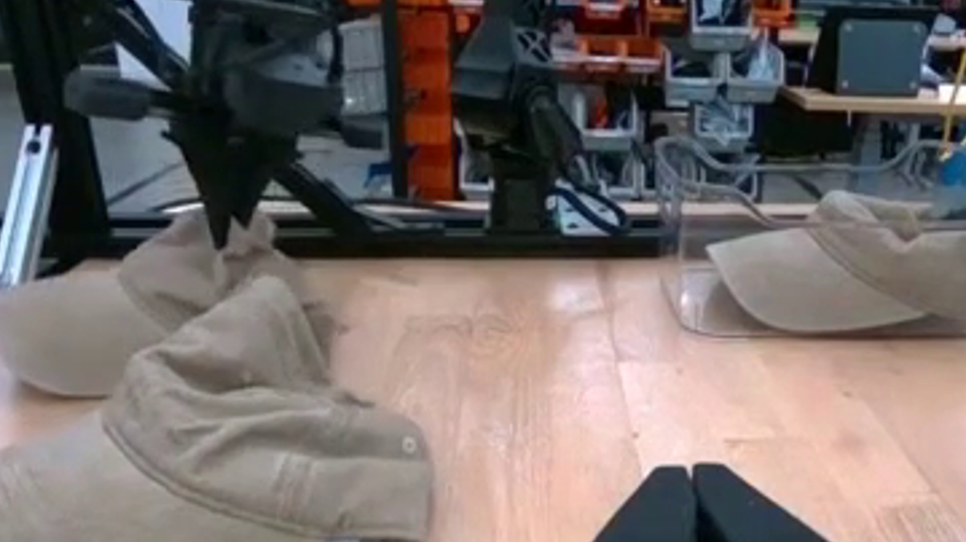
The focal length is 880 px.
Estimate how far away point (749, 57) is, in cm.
220.7
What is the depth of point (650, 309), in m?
0.635
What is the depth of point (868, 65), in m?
2.167
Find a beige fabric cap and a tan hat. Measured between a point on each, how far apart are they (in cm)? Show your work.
Beige fabric cap: pixel (849, 275), depth ≈ 57.2 cm
Tan hat: pixel (234, 470), depth ≈ 34.8 cm
Offset across the image ≈ 32.4 cm
Depth offset = 57.2 − 34.8 = 22.4 cm
Total distance = √(offset across the image² + depth offset²) = √(32.4² + 22.4²) = 39.4 cm
